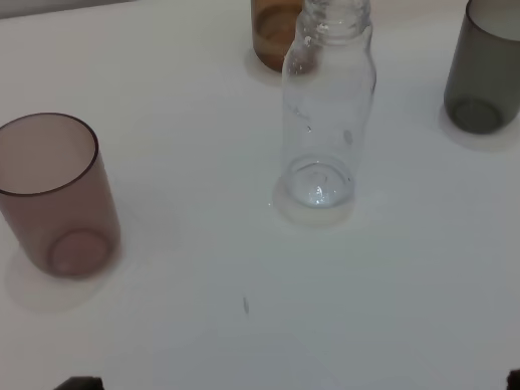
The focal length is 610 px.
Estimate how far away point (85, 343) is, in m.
0.388
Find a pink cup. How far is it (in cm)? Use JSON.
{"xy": [50, 194], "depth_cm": 34.7}
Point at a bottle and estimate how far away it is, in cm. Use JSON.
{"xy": [326, 107], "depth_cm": 40.1}
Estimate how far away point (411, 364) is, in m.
0.385
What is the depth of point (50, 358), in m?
0.381
